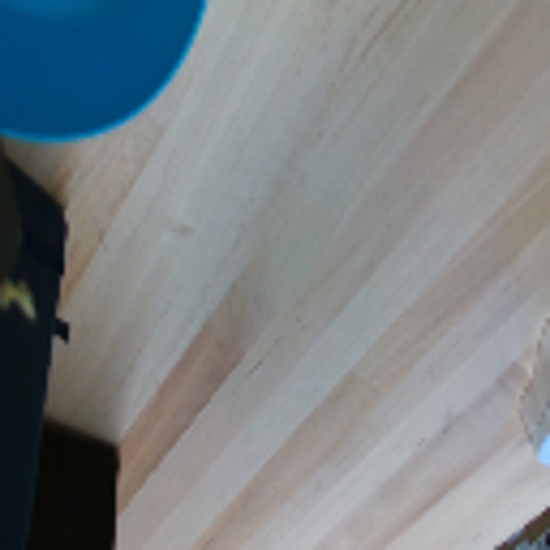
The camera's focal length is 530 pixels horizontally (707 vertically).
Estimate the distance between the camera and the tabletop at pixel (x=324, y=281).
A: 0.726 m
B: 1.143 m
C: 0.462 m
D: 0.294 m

D

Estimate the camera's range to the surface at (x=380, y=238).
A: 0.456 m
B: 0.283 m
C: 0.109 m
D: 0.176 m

B

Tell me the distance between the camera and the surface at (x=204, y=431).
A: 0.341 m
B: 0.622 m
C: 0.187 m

A

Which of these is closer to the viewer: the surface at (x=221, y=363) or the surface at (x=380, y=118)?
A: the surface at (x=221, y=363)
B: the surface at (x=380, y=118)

B

